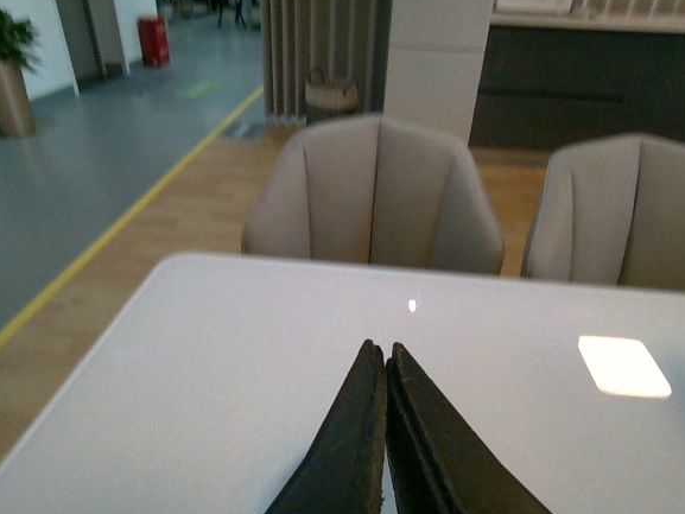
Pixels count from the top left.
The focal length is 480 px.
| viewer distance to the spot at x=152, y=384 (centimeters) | 55.5 |
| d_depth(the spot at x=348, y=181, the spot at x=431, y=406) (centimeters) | 83.7 |
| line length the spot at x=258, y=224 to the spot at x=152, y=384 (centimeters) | 37.6 |
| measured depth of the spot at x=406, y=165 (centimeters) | 90.4 |
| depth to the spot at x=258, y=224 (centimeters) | 86.0 |
